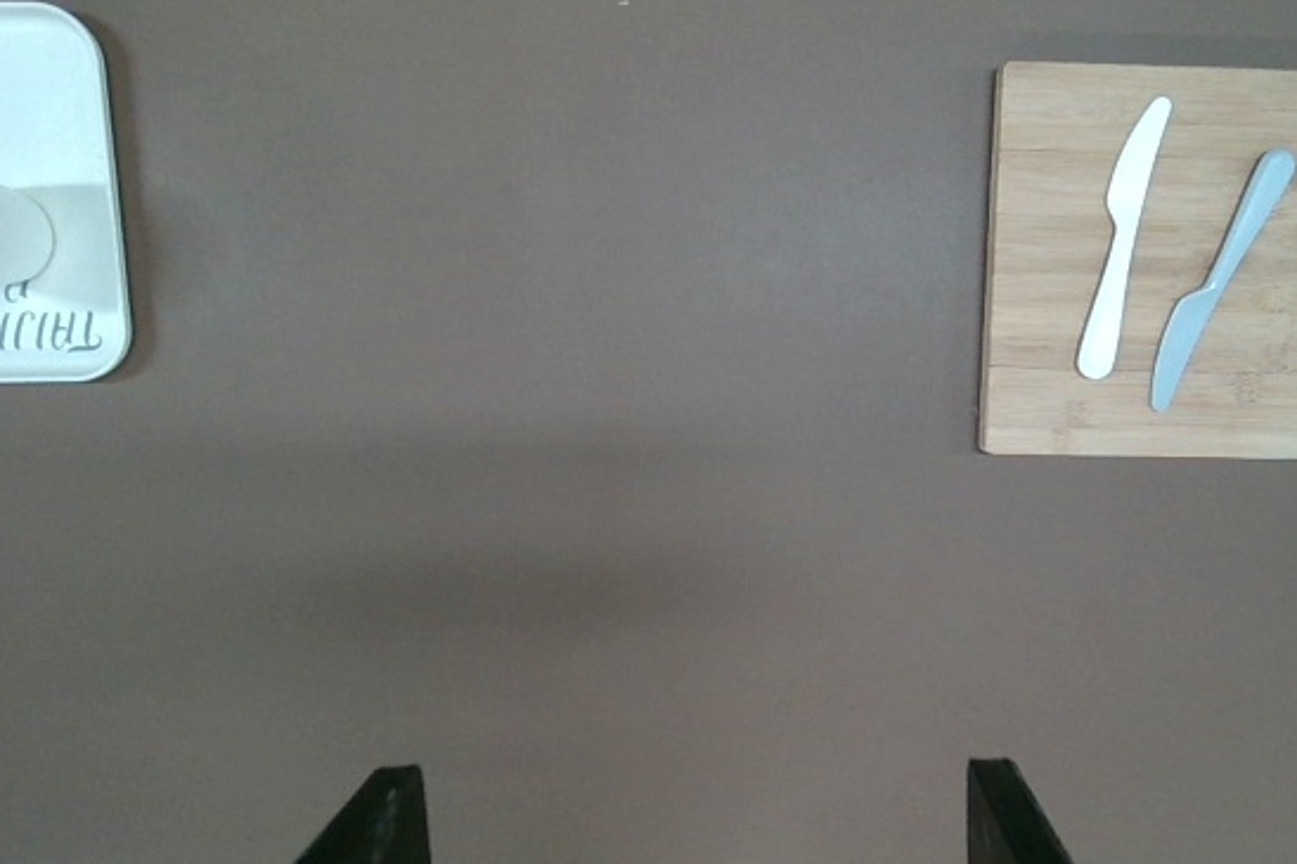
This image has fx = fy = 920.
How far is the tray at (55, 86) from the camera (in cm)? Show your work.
Real span ≈ 22.0 cm
Edge pixels: (65, 10), (65, 382)
Apparent span = 382 - 10 = 372 px
Distance = focal length × real span / apparent span = 920 × 22.0 / 372 = 54.4 cm
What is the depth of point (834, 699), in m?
0.608
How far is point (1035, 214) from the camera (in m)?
0.559
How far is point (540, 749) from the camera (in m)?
0.606
